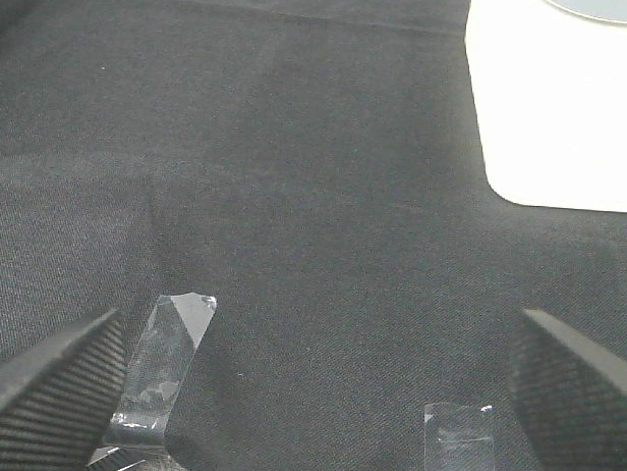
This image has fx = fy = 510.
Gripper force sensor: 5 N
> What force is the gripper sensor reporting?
The gripper force sensor is reporting 5 N.
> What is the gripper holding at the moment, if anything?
Nothing.
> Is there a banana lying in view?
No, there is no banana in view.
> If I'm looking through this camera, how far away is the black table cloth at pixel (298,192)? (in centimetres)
46.9 centimetres.
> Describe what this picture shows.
Two ridged gripper fingers reach in over a dark cloth with strips of clear tape on it, and part of a white object with a rounded corner is at the upper right.
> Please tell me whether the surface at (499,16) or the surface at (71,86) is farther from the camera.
The surface at (71,86), I'd say.
